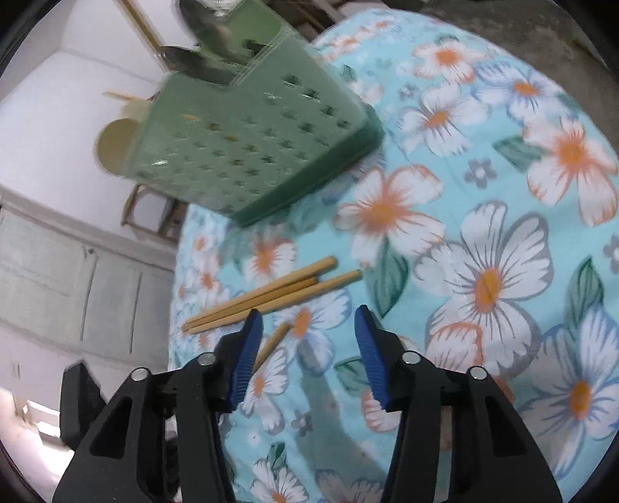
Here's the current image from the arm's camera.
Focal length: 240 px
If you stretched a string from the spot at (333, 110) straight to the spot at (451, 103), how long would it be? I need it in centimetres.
8.0 centimeters
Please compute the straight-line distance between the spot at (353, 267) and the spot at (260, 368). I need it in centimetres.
10.2 centimeters
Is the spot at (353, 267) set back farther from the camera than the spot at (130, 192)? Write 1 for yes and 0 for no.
0
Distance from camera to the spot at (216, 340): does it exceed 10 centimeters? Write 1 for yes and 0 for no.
1
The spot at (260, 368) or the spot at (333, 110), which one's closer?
the spot at (333, 110)
